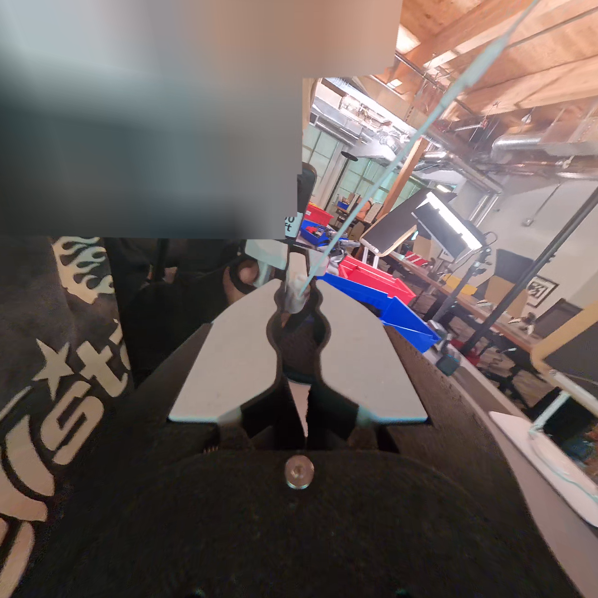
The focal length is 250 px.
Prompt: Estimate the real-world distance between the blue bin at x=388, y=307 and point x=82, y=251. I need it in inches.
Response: 29.4 in

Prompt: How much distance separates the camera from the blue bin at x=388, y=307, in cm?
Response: 80.1 cm

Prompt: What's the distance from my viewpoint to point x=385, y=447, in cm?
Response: 6.2 cm

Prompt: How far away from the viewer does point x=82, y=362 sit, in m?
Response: 0.261 m

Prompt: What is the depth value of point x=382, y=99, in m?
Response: 4.142 m

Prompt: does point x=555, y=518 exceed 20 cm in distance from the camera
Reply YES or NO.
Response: YES

